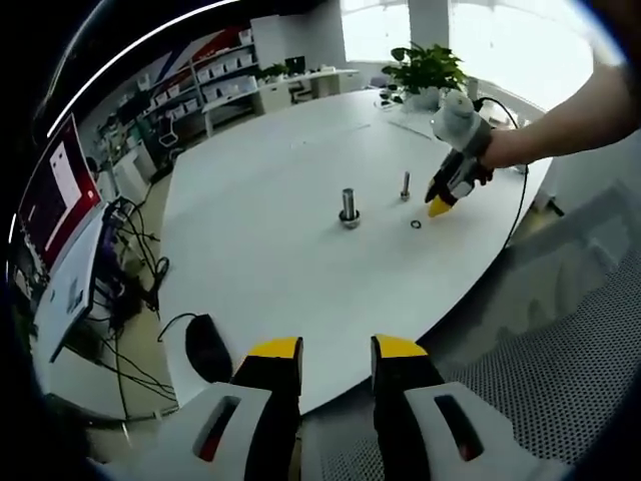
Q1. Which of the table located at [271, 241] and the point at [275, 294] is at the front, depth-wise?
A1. point at [275, 294]

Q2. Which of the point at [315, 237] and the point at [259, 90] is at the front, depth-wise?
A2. point at [315, 237]

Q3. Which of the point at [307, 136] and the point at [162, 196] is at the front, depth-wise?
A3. point at [307, 136]

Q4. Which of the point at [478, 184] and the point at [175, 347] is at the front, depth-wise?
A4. point at [175, 347]

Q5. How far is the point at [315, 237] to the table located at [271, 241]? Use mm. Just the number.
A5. 79

